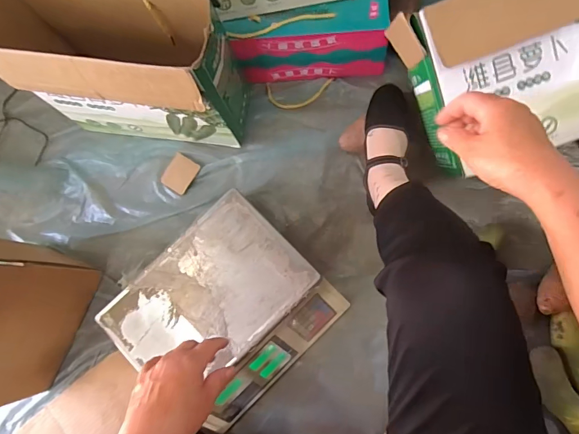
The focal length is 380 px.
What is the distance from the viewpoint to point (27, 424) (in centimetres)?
77.1

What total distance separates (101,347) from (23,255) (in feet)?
0.767

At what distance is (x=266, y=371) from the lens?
0.690 m

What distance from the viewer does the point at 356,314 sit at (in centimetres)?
69.8

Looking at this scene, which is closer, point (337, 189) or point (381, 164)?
point (381, 164)

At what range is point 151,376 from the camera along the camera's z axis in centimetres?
36.9

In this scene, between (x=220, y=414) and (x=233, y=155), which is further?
(x=233, y=155)

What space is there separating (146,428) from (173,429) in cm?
2.2

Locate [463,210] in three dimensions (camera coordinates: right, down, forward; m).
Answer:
(0.361, -0.012, 0.750)

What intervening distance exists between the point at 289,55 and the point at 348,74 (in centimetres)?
13.7

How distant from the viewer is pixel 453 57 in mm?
558

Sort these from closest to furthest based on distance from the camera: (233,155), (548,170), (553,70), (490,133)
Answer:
(548,170), (490,133), (553,70), (233,155)

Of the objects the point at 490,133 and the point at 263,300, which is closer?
the point at 490,133

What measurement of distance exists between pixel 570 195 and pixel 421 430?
0.255 metres

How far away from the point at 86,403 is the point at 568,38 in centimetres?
105.3

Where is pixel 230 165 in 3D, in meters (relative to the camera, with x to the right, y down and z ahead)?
(-0.119, -0.103, 0.803)

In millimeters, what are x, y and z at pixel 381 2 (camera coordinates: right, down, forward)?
(170, -387, 698)

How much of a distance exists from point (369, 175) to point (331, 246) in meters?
0.163

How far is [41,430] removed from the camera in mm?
765

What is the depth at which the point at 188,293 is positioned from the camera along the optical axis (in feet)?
2.181

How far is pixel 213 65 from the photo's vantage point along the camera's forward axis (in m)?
0.613

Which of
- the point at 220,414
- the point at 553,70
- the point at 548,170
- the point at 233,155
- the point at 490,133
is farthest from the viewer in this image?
the point at 233,155

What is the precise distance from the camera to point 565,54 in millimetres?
554
